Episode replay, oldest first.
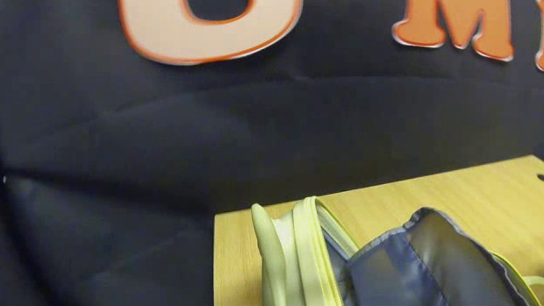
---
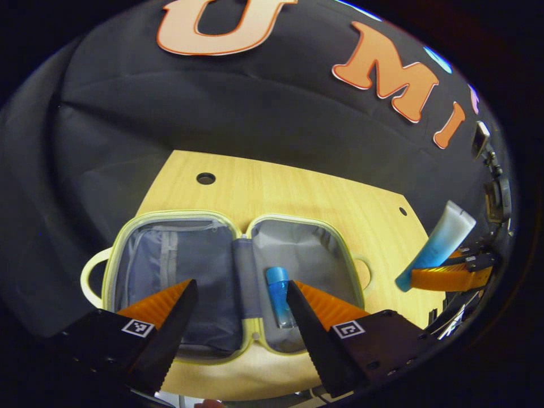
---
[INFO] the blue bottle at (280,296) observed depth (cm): 29.2
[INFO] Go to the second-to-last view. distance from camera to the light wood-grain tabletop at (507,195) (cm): 53.7
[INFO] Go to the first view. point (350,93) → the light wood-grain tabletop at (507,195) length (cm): 51.9
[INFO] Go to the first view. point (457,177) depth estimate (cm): 65.6
